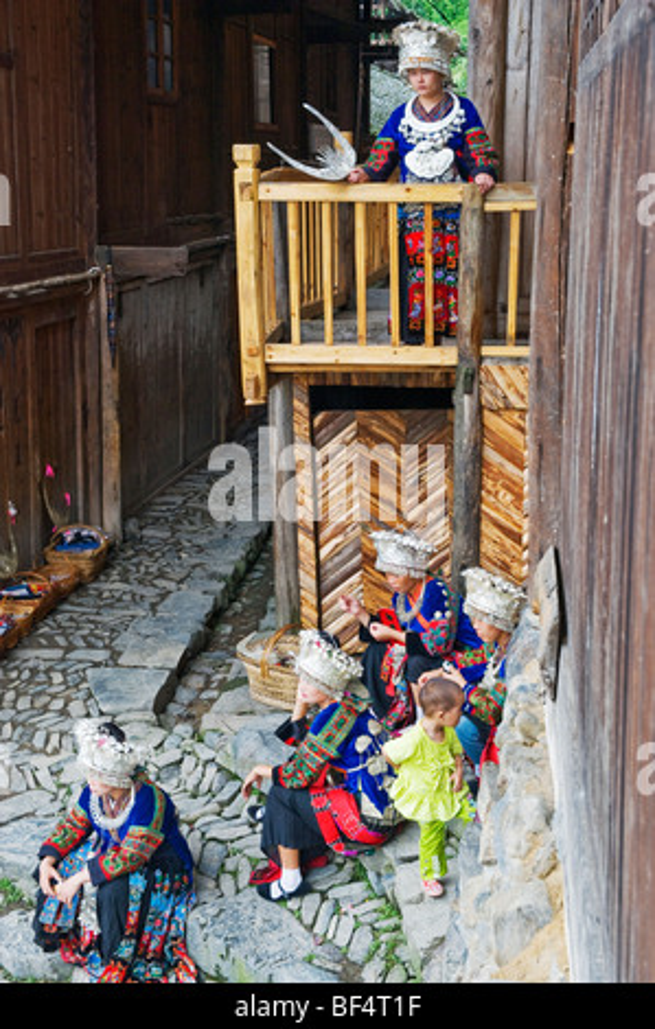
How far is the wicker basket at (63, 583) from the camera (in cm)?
1060.5
